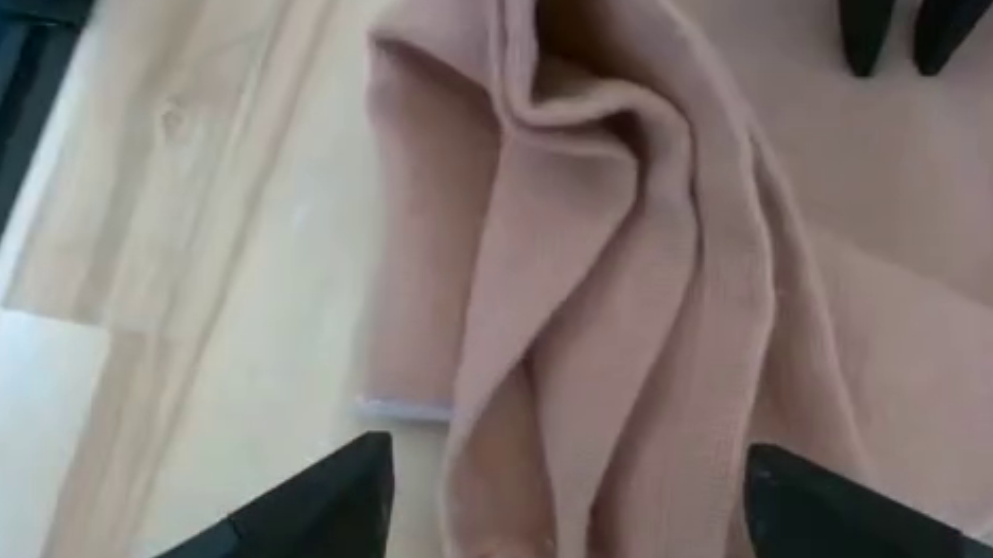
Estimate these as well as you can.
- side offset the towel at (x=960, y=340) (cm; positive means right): +10.6
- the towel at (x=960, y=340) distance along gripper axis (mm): 69
